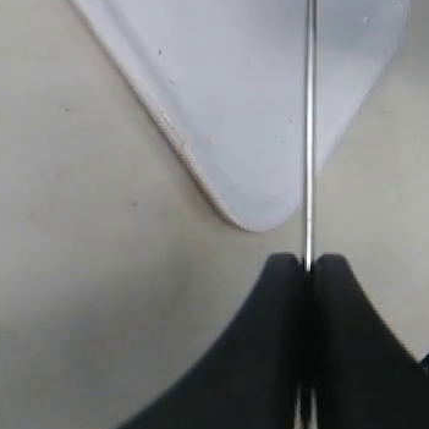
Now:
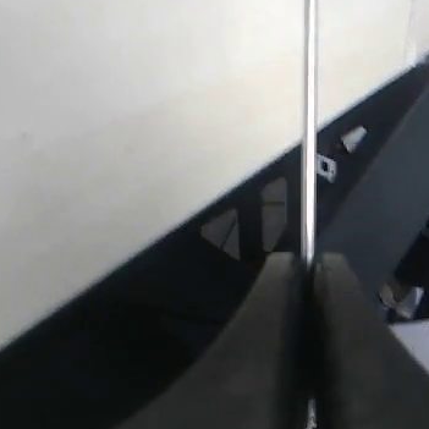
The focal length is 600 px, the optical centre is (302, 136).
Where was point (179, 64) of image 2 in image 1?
hidden
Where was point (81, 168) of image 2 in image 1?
out of view
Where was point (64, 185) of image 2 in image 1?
out of view
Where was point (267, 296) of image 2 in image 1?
on the gripper
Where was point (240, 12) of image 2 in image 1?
hidden
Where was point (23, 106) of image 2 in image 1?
out of view
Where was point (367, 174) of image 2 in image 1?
out of view
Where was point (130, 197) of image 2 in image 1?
out of view
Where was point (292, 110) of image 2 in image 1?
hidden
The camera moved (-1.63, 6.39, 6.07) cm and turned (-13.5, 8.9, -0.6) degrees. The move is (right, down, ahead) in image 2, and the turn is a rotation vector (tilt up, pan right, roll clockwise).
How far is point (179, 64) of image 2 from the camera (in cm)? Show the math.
In image 1: hidden, so can't triangulate
Depth ~ 20.1 cm
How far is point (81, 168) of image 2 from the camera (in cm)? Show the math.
In image 1: out of view, so can't triangulate
Depth ~ 16.7 cm
